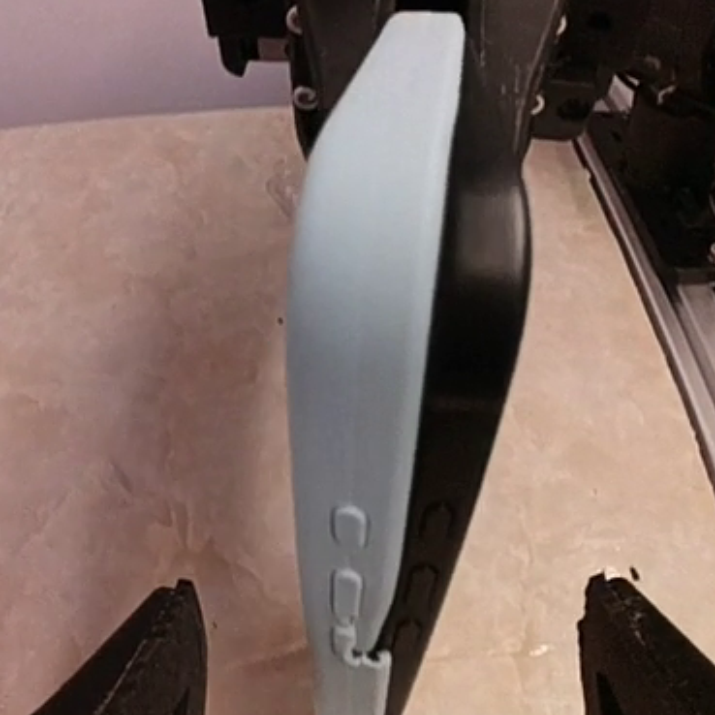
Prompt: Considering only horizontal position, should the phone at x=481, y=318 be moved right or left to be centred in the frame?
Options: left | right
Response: left

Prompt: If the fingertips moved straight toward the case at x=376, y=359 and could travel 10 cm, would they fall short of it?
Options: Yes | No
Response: No

